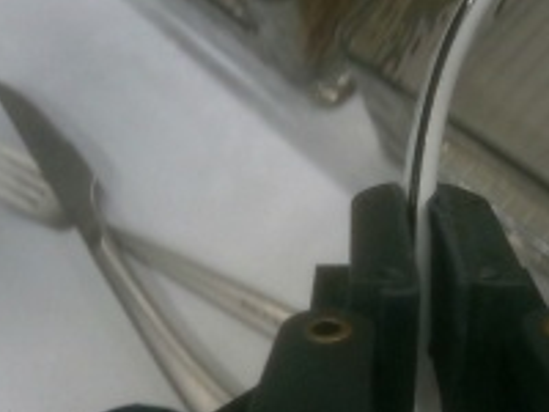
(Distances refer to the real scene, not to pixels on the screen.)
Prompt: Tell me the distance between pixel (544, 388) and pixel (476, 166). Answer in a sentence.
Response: The actual distance between pixel (544, 388) and pixel (476, 166) is close to 122 millimeters.

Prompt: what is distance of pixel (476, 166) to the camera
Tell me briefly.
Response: The depth of pixel (476, 166) is 172 millimeters.

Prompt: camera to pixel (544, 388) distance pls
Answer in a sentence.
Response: From the look of it, pixel (544, 388) is 59 millimeters from the camera.

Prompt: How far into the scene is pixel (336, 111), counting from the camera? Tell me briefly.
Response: Looking through the camera, pixel (336, 111) is about 271 millimeters away.

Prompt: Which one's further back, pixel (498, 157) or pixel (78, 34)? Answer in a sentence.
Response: Out of pixel (498, 157) and pixel (78, 34), the one further from the camera is pixel (78, 34).

